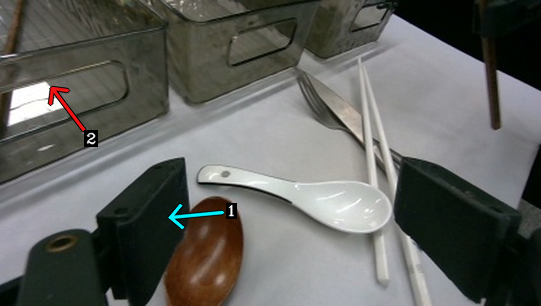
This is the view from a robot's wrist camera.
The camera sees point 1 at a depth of 81 mm.
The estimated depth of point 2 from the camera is 212 mm.
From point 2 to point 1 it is 203 mm.
